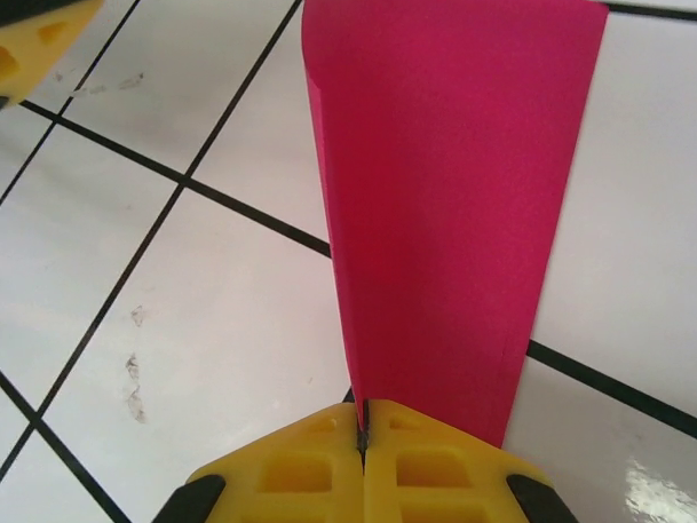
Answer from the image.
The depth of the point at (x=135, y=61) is 21.0 centimeters.
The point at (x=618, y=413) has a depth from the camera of 9.7 centimeters.
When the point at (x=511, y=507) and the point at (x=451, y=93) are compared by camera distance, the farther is the point at (x=451, y=93).
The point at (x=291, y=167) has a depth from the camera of 15.4 centimeters.
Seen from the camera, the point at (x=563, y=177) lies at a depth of 11.8 centimeters.
